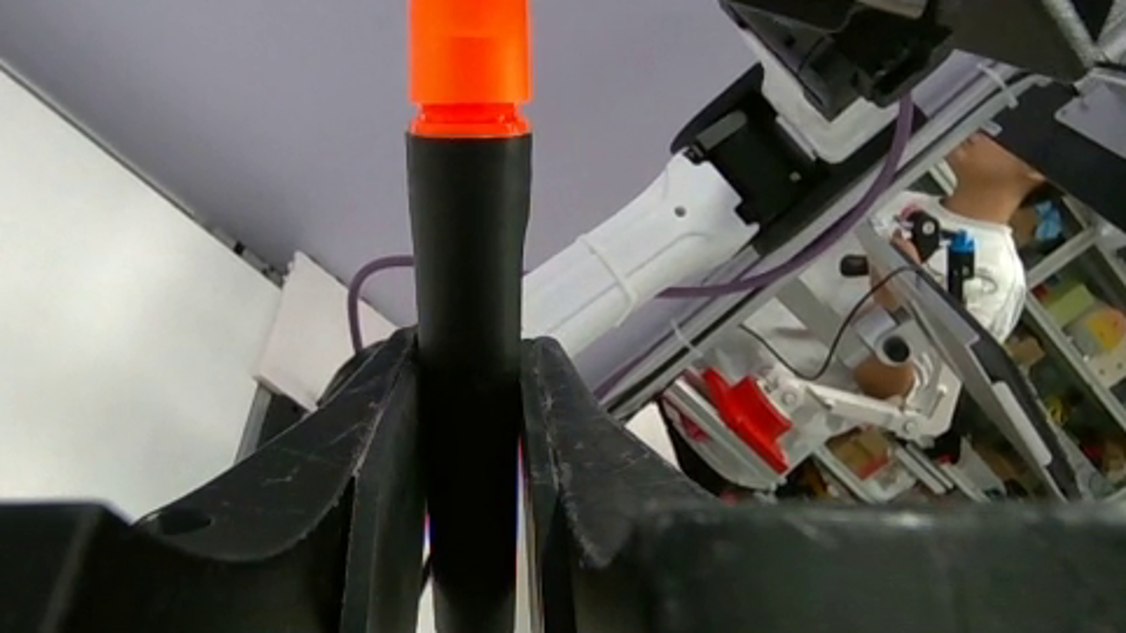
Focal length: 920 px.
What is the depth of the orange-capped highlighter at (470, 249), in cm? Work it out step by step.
Actual size ≈ 1.4 cm
Opposite edges: (414, 249), (522, 249)
Size in the image = 522 − 414 = 108 px
Distance = focal length × actual size / size in the image = 920 × 1.4 / 108 = 11.9 cm
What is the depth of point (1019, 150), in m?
0.84
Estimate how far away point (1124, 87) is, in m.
0.74
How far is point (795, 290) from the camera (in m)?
0.86
